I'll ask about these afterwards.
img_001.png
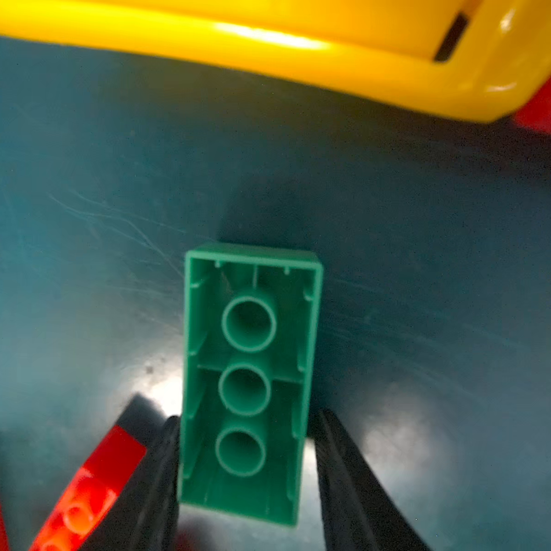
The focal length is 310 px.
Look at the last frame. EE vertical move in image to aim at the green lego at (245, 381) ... Up
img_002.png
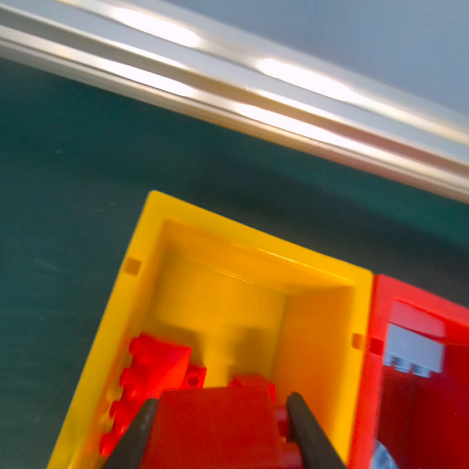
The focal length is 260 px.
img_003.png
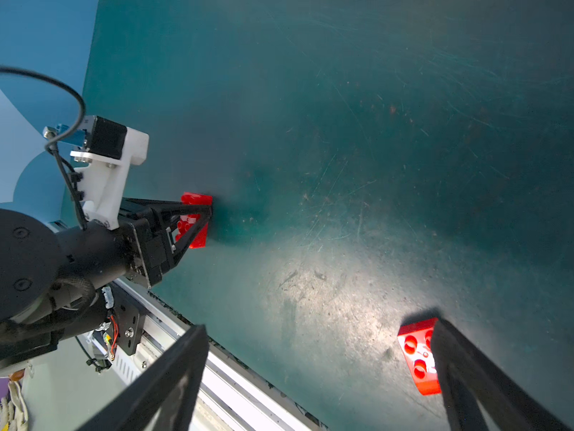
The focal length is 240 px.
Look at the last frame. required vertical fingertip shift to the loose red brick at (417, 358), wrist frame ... Down 0.09 m
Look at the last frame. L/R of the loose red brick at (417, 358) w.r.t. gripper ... Right
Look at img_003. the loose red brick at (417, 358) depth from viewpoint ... 0.18 m
